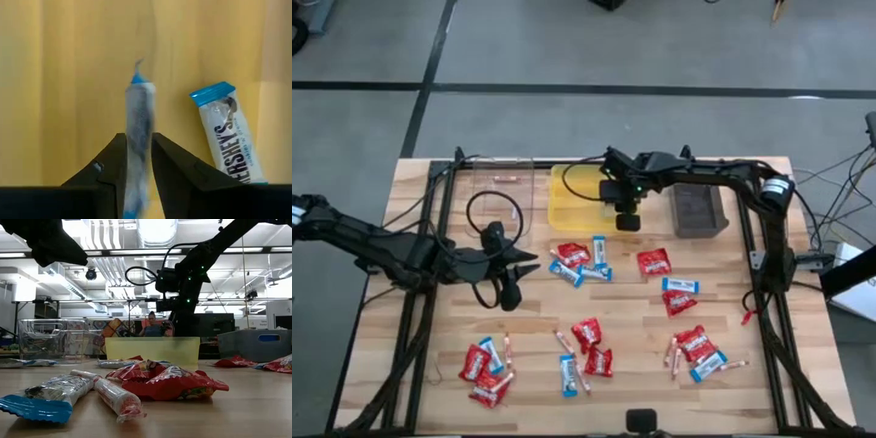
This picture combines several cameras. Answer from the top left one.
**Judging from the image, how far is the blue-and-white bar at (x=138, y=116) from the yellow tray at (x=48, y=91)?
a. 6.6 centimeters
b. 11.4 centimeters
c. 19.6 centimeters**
a

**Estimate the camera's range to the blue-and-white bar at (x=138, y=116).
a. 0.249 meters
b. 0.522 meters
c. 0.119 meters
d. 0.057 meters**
c

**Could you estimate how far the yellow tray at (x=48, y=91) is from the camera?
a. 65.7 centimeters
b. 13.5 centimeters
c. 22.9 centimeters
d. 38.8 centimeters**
b

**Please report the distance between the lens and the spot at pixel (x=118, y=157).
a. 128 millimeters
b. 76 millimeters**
b

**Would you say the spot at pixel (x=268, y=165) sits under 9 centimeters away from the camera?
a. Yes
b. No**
b

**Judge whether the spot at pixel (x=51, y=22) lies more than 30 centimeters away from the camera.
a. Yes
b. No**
b

